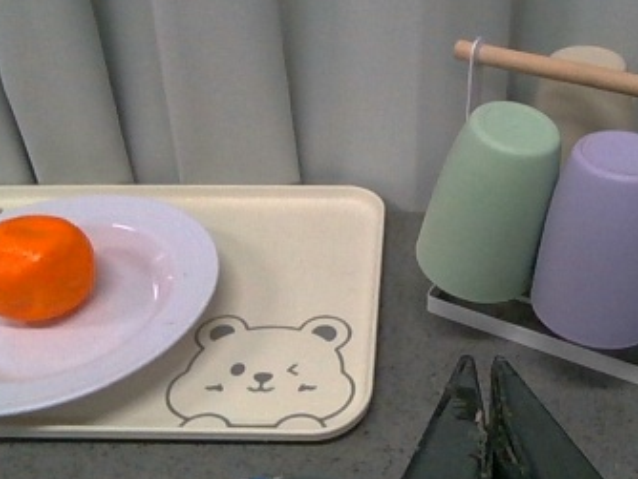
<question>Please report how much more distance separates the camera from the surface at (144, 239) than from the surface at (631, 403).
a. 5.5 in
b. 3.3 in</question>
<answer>a</answer>
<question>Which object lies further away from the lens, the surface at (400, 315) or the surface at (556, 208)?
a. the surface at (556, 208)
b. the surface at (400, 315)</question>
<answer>b</answer>
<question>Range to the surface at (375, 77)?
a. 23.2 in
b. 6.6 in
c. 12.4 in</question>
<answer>a</answer>
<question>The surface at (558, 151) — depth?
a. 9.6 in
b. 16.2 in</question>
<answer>b</answer>
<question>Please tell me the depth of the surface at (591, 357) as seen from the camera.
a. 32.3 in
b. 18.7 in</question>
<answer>b</answer>
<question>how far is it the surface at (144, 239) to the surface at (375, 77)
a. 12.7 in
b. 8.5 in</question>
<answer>b</answer>
